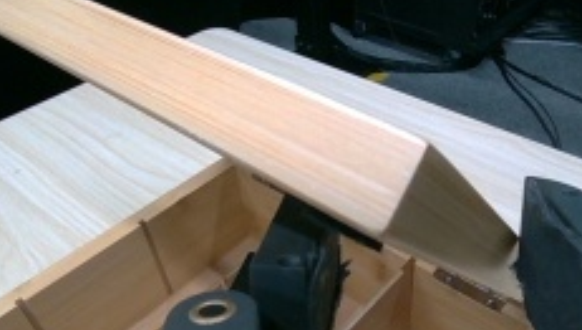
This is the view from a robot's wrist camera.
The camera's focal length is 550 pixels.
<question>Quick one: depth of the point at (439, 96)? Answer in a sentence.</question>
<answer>The depth of the point at (439, 96) is 65.5 in.</answer>
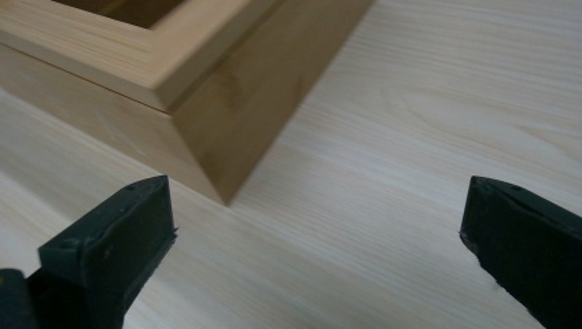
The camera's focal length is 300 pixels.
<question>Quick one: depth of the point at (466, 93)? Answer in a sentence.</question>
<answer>The depth of the point at (466, 93) is 7.6 in.</answer>
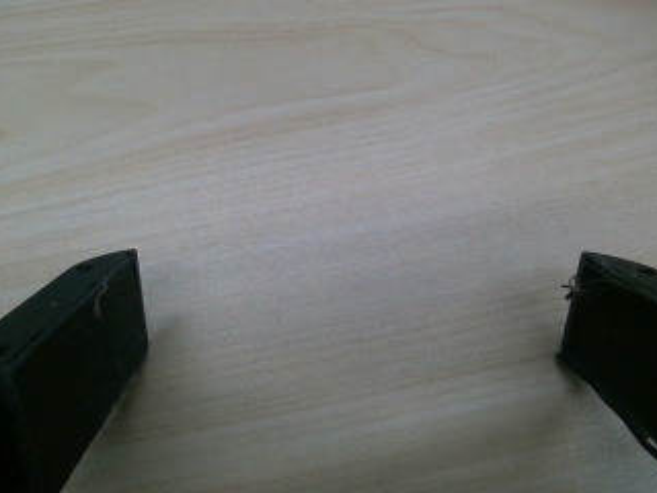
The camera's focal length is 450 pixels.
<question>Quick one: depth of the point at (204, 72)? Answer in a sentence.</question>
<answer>The depth of the point at (204, 72) is 5.5 in.</answer>
